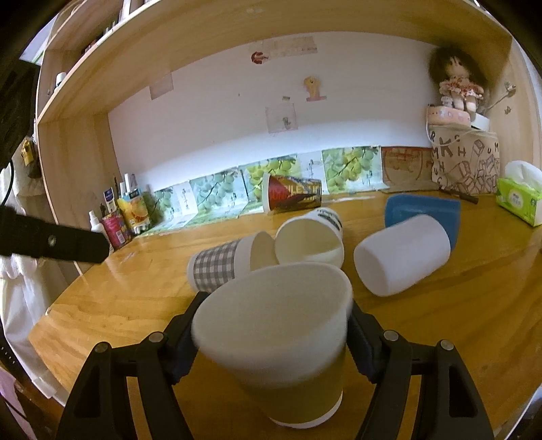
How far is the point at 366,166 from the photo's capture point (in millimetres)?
466

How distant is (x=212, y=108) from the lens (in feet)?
1.432

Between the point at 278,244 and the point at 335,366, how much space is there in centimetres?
14.9

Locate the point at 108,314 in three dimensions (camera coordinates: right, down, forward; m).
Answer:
(-0.240, 0.109, 0.217)

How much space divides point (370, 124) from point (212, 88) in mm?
405

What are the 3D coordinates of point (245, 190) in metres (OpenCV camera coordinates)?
(-0.077, -0.127, 0.531)

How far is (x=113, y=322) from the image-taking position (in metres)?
0.200

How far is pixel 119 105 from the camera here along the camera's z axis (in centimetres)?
42.2

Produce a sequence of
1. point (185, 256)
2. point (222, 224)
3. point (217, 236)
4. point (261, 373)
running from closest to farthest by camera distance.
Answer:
point (261, 373), point (185, 256), point (217, 236), point (222, 224)

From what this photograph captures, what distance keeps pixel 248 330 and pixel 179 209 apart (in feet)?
1.931

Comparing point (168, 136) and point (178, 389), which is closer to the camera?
point (178, 389)

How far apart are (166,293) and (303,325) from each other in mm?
240

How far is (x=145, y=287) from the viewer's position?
0.267m

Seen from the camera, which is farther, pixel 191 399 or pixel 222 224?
pixel 222 224

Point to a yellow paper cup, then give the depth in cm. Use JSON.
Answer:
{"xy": [281, 338], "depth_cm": 6.3}

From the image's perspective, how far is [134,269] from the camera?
13.04 inches

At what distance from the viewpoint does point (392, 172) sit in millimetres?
462

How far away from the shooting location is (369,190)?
0.456 m
